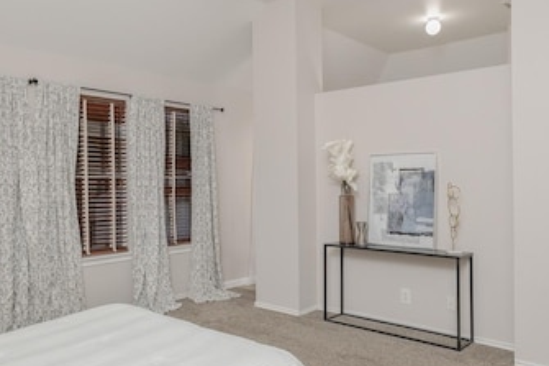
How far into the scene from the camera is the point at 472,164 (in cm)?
408

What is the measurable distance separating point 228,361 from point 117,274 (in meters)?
3.30

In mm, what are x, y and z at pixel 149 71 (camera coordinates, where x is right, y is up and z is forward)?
(-1350, 1195, 5150)

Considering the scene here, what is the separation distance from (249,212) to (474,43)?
11.7 ft

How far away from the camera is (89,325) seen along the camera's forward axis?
2.36 metres

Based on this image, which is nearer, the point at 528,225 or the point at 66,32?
the point at 528,225

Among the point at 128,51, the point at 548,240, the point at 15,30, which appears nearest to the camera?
the point at 548,240

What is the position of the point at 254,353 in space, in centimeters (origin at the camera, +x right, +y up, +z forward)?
(-9, -71, 199)

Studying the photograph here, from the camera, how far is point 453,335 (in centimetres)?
419

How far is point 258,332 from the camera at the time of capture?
421 cm

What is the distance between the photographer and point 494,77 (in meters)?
3.95

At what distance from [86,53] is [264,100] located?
180 cm

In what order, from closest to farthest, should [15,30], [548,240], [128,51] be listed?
[548,240] → [15,30] → [128,51]

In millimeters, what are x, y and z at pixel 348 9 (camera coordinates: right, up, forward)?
(761, 1822, 5155)

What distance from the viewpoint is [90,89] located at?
463 centimetres

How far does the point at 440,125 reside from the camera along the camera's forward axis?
13.9ft

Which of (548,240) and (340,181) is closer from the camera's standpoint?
(548,240)

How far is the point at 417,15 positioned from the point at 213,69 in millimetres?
2331

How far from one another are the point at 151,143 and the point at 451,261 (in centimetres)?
314

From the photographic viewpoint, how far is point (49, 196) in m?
4.24

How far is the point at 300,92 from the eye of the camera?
190 inches

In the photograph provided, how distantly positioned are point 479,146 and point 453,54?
2.87 meters

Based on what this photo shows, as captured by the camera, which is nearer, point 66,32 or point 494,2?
point 66,32
